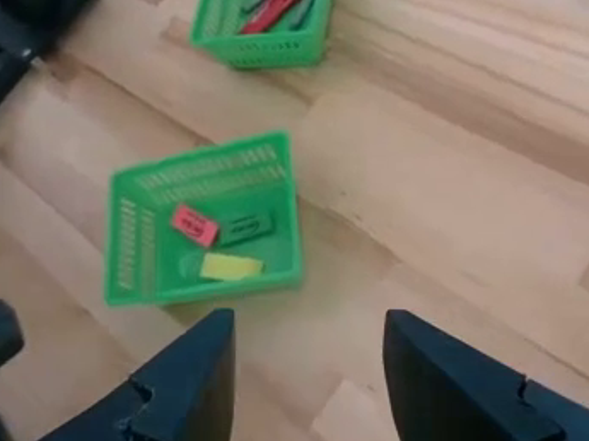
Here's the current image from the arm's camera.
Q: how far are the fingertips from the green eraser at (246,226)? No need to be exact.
34 centimetres.
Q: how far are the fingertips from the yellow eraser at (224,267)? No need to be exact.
33 centimetres.
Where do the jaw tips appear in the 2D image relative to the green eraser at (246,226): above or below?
Below.
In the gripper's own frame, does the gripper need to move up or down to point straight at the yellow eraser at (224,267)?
Down.
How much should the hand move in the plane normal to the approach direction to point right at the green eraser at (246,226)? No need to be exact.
2 centimetres left, 10 centimetres down.
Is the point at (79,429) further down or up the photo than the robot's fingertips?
Down.
